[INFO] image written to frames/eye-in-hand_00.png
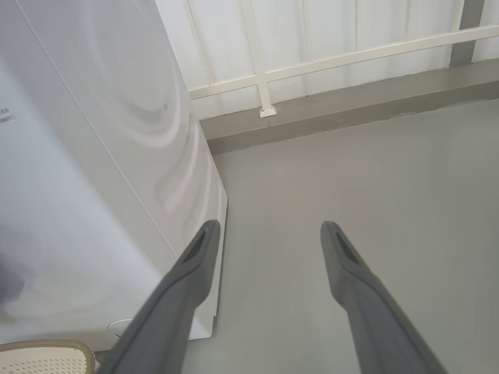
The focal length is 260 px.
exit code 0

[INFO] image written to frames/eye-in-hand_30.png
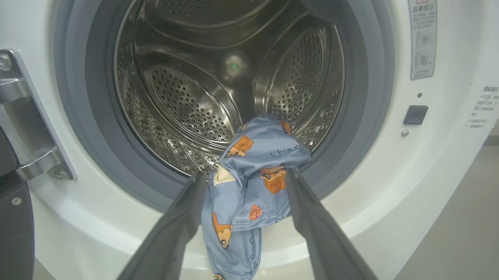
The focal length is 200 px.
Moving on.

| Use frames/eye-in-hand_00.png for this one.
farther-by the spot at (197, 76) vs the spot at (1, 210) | 0.850 meters. |
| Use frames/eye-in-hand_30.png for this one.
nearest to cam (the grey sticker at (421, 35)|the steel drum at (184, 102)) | The grey sticker. |
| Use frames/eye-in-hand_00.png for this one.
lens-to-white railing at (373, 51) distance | 1.060 meters. |
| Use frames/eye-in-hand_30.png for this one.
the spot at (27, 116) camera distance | 0.196 meters. |
